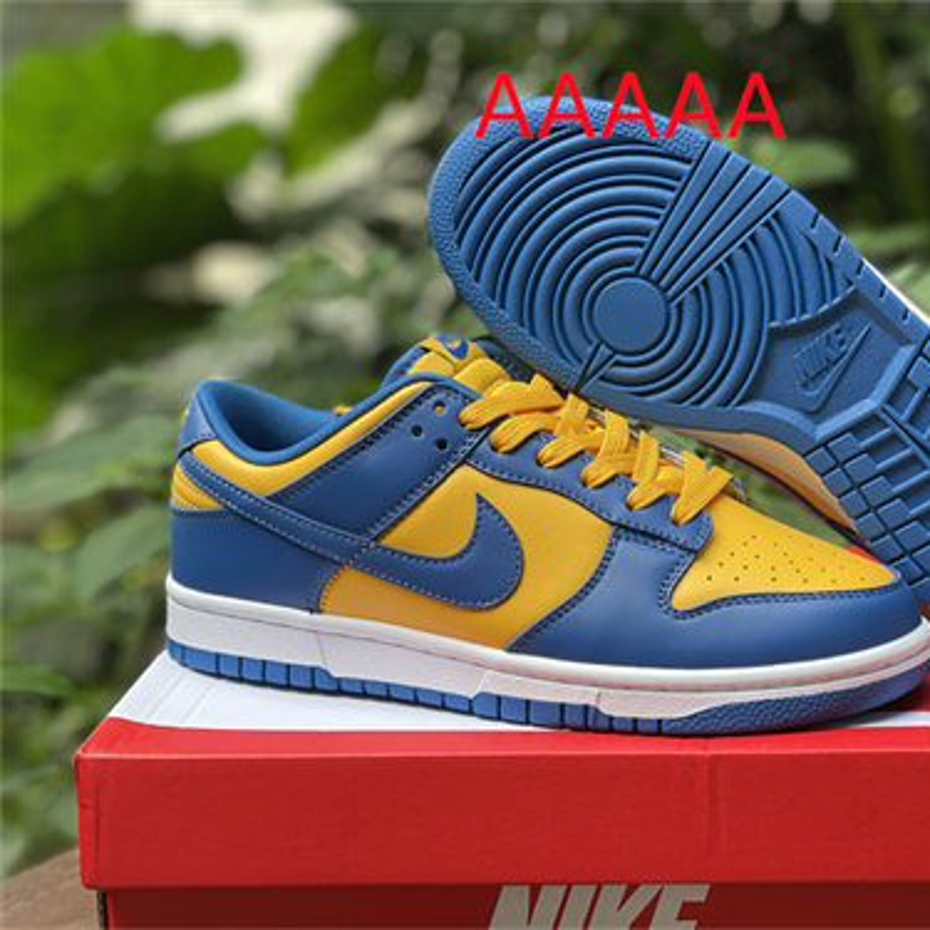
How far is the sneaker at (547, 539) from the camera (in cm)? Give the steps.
Edge pixels: (170, 511), (929, 627)
Actual span across the line of sight: about 27.8 cm
Apparent span = sqrt((929 - 170)^2 + (627 - 511)^2) = 768 px
Focal length: about 2290 px
Depth = focal length * actual span / apparent span = 2290 * 27.8 / 768 = 82.9 cm
